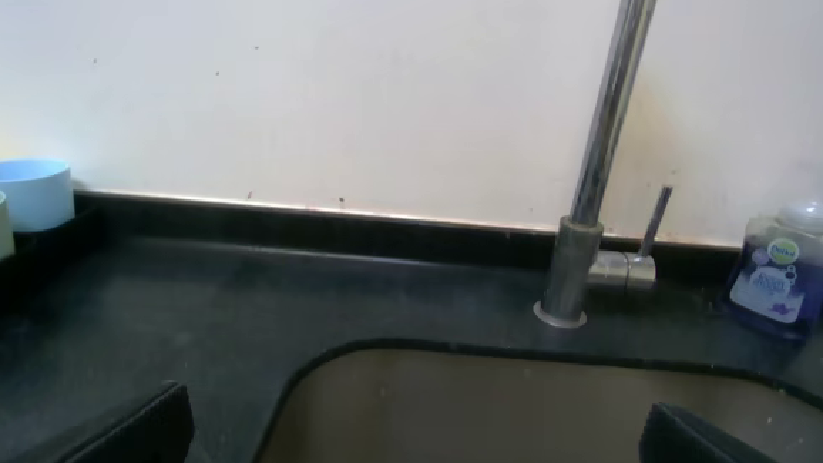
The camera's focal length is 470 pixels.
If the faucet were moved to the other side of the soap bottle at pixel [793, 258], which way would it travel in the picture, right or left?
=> right
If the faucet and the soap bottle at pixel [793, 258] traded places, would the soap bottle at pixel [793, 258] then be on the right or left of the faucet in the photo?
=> left
